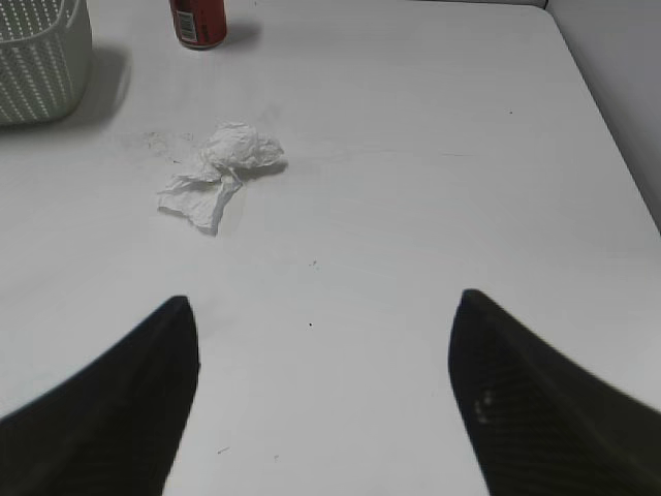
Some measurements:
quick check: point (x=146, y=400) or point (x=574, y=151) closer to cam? point (x=146, y=400)
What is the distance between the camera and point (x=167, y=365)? 0.099 m
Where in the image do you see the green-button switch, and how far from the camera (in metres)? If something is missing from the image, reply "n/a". n/a
